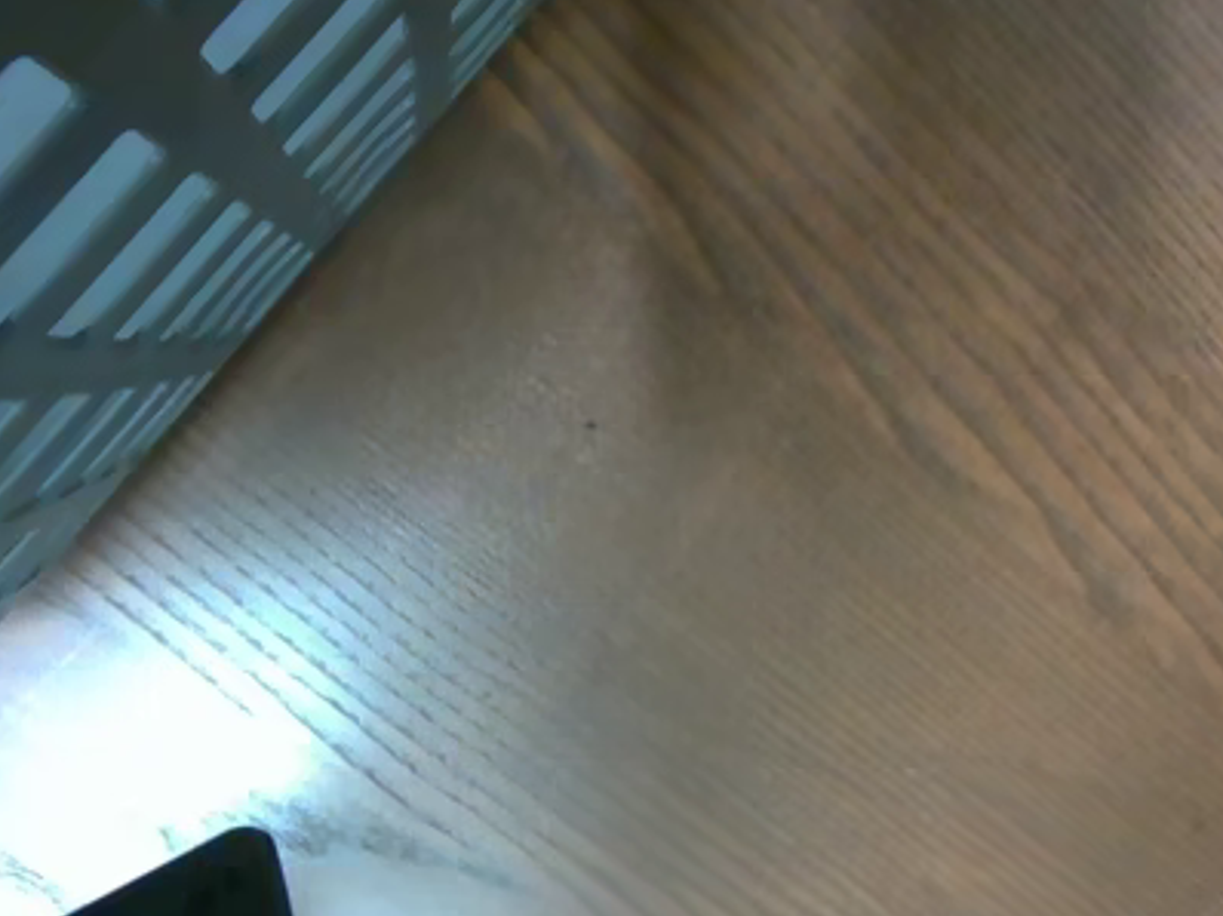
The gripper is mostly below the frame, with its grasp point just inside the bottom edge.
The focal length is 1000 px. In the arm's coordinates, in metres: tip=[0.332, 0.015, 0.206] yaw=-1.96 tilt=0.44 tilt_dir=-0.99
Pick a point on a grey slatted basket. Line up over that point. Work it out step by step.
Grey slatted basket: pixel (81, 155)
Where the gripper would land: (574, 579)
Offset right in the picture ≈ -0.067 m
Offset up in the picture ≈ 0.074 m
Picture right, in the arm's axes = (cos(yaw), sin(yaw)) = (cos(-1.96), sin(-1.96)) = (-0.379, -0.925)
Picture up, in the arm's axes = (-sin(yaw), cos(yaw)) = (0.925, -0.379)
Move = offset right * picture right + offset up * picture up = -0.067 * (-0.379, -0.925) + 0.074 * (0.925, -0.379) = (0.094, 0.034) m
Target = tip + move = (0.332, 0.015) + (0.094, 0.034) = (0.426, 0.049) m
Length of the move = sqrt(0.094^2 + 0.034^2) = 0.100 m
Lined up before the move (within 0.02 m)? 0.100 >= 0.02, so no
